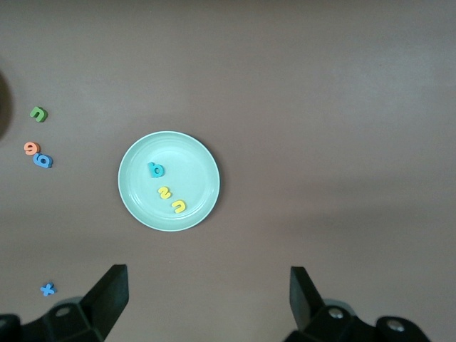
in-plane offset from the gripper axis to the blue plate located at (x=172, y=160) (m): left by 0.100 / up by 0.037
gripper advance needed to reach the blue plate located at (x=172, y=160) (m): 0.393
